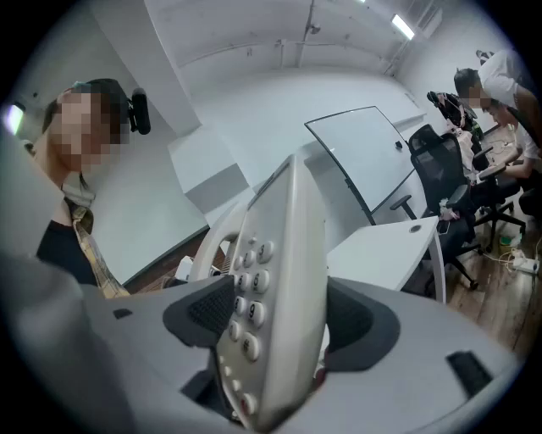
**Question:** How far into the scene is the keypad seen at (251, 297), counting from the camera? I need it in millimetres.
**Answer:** 77 millimetres.

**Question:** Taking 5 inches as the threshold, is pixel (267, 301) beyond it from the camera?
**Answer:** No.

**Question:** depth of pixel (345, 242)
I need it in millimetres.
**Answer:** 810 millimetres.

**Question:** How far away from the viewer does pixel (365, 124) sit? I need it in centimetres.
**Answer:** 92.6 centimetres.

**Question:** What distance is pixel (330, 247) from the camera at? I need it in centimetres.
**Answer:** 103.2 centimetres.

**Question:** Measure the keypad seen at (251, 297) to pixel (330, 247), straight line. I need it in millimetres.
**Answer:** 1117 millimetres.

